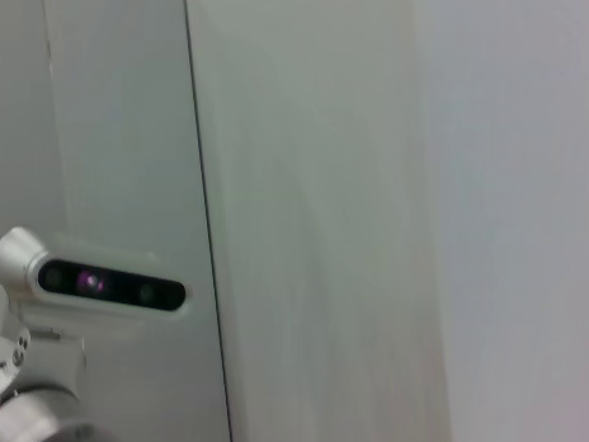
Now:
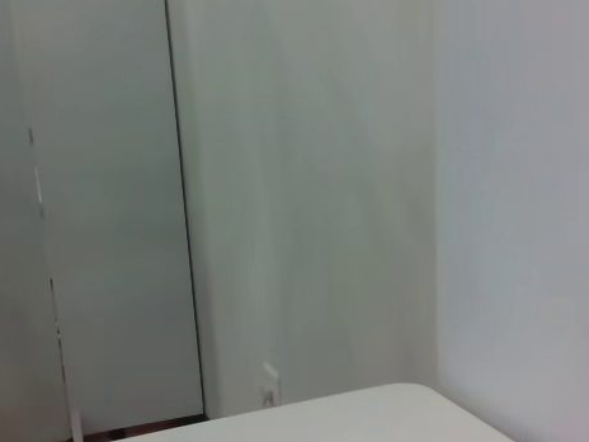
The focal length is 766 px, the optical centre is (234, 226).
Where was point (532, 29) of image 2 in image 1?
[512, 210]
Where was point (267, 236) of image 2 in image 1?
[300, 382]
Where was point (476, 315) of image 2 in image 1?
out of view
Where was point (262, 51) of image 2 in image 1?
[290, 208]
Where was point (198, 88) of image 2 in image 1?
[233, 240]
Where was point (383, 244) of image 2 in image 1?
[410, 391]
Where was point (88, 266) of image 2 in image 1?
[128, 412]
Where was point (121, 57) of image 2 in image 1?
[161, 213]
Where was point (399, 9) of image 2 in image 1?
[409, 177]
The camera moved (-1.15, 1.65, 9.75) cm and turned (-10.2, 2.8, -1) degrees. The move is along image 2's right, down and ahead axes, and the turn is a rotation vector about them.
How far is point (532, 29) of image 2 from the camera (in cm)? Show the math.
Match in image 1: (512, 210)
Lens distortion: small
Corrected for the turn = (512, 210) rotated by (10.2, -2.8, 1) degrees = (477, 78)
Parallax in x = 477 - 532 = -55 px
Pixels from centre = 477 - 234 = 243 px
Depth = (focal length · move right - pixels from centre · move ahead) / parallax = (766 · (-1.15) - 243 · 9.75) / (-55) = (-880.9 - 2369.25) / (-55) = -3250.15 / (-55) = 59.1 cm
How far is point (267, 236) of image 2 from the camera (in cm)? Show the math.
Match in image 1: (300, 382)
Lens distortion: small
Corrected for the turn = (300, 382) rotated by (10.2, -2.8, 1) degrees = (260, 244)
Parallax in y = 244 - 236 = 8 px, too small to triangulate
Depth ≈ 154.4 cm
